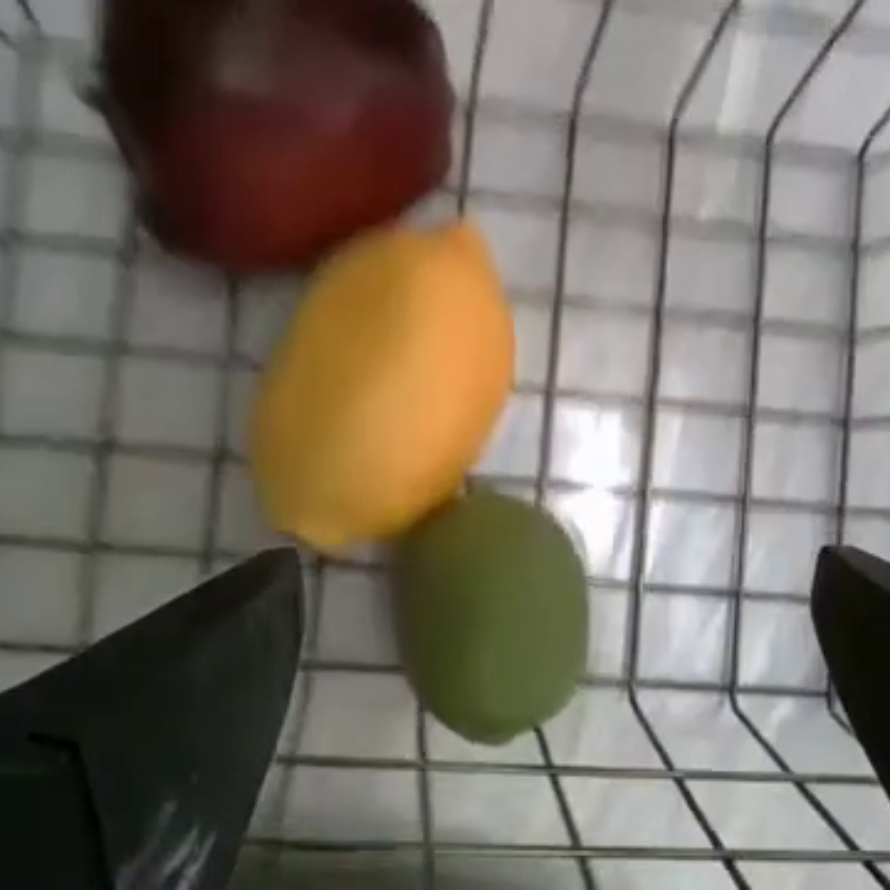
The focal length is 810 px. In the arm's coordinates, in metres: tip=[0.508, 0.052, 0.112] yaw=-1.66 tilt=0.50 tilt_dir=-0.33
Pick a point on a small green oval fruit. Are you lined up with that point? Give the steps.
Small green oval fruit: pixel (493, 609)
Going straight down, the gripper lands at: (490, 571)
Error right in the image ≈ 0.001 m
Error up in the image ≈ -0.008 m
Image right, in the arm's axes = (cos(yaw), sin(yaw)) = (cos(-1.66), sin(-1.66)) = (-0.089, -0.996)
Image up, in the arm's axes = (-sin(yaw), cos(yaw)) = (0.996, -0.089)
Move = error right × image right + error up × image up = 0.001 × (-0.089, -0.996) + (-0.008) × (0.996, -0.089) = (-0.008, 0.000) m
New position = tip + move = (0.508, 0.052) + (-0.008, 0.000) = (0.500, 0.052) m
Distance to move = √((-0.008)² + 0.000²) = 0.008 m
Lined up (within 0.02 m)? 0.008 < 0.02, so yes
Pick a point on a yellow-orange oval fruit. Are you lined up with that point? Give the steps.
Yellow-orange oval fruit: pixel (384, 374)
Going straight down, the gripper lands at: (490, 571)
Error right in the image ≈ -0.025 m
Error up in the image ≈ 0.041 m
Image right, in the arm's axes = (cos(yaw), sin(yaw)) = (cos(-1.66), sin(-1.66)) = (-0.089, -0.996)
Image up, in the arm's axes = (-sin(yaw), cos(yaw)) = (0.996, -0.089)
Move = error right × image right + error up × image up = -0.025 × (-0.089, -0.996) + 0.041 × (0.996, -0.089) = (0.043, 0.021) m
New position = tip + move = (0.508, 0.052) + (0.043, 0.021) = (0.551, 0.073) m
Distance to move = √(0.043² + 0.021²) = 0.048 m
Lined up (within 0.02 m)? 0.048 ≥ 0.02, so no
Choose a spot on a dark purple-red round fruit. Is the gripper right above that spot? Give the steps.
Dark purple-red round fruit: pixel (278, 112)
Going straight down, the gripper lands at: (490, 571)
Error right in the image ≈ -0.046 m
Error up in the image ≈ 0.090 m
Image right, in the arm's axes = (cos(yaw), sin(yaw)) = (cos(-1.66), sin(-1.66)) = (-0.089, -0.996)
Image up, in the arm's axes = (-sin(yaw), cos(yaw)) = (0.996, -0.089)
Move = error right × image right + error up × image up = -0.046 × (-0.089, -0.996) + 0.090 × (0.996, -0.089) = (0.094, 0.038) m
New position = tip + move = (0.508, 0.052) + (0.094, 0.038) = (0.602, 0.090) m
Distance to move = √(0.094² + 0.038²) = 0.101 m
Lined up (within 0.02 m)? 0.101 ≥ 0.02, so no
